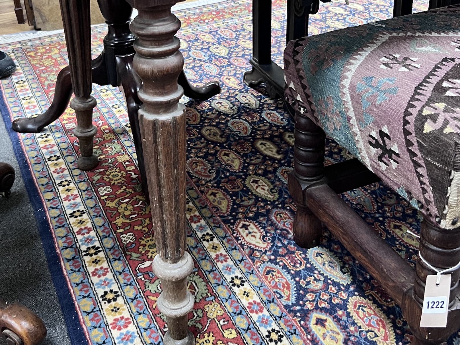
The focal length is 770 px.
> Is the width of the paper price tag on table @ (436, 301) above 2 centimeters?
Yes
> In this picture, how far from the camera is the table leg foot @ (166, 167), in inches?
About 46.9 inches
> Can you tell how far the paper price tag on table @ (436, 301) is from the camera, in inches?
About 46.5 inches
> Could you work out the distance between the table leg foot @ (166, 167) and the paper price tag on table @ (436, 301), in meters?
About 0.462 meters
